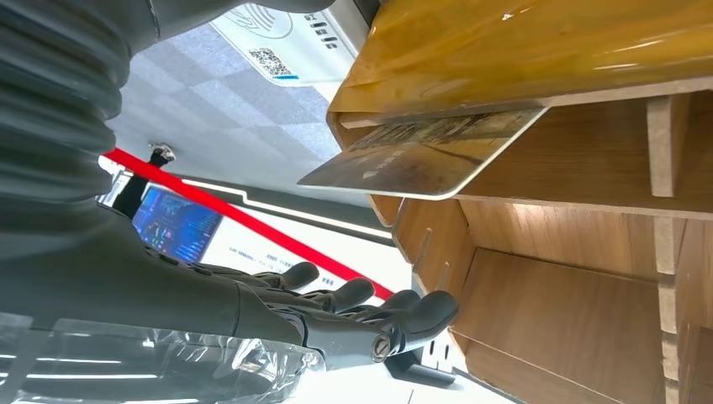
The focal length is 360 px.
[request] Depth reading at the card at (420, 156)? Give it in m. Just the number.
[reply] 0.085
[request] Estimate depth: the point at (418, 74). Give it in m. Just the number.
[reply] 0.117
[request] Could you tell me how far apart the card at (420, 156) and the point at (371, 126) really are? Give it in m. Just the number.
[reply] 0.061
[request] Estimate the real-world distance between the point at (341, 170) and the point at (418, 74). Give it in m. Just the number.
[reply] 0.044
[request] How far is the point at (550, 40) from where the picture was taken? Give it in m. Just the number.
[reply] 0.086
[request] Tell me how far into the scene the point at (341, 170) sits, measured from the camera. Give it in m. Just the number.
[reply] 0.099
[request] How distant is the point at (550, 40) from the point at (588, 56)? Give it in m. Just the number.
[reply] 0.012
